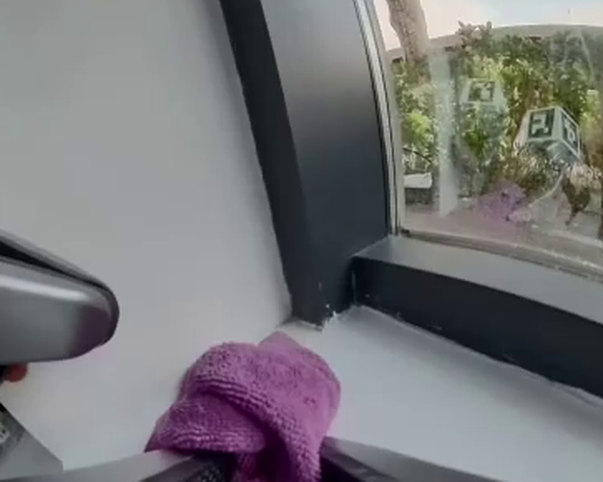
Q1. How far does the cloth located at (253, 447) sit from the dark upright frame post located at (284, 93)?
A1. My estimate is 7.4 inches.

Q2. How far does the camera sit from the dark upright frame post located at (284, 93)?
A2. Around 6.3 inches.

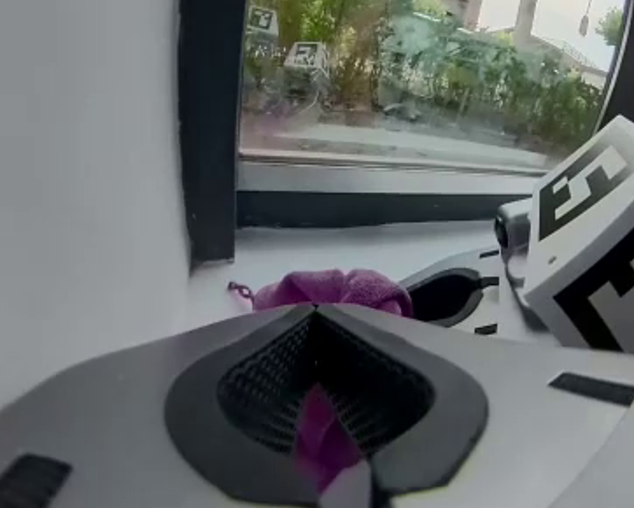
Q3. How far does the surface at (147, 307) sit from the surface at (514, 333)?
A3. My estimate is 7.3 inches.

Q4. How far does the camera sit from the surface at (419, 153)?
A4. Around 15.4 inches.

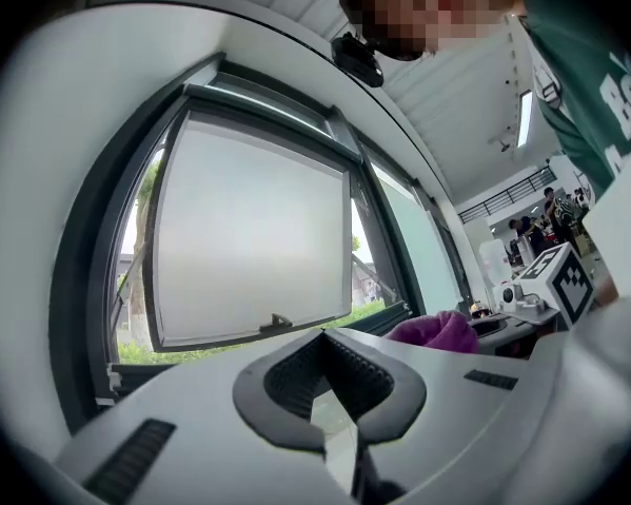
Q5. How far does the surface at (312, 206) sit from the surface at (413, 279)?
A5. My estimate is 20.9 inches.

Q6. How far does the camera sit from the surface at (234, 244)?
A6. Around 18.9 inches.

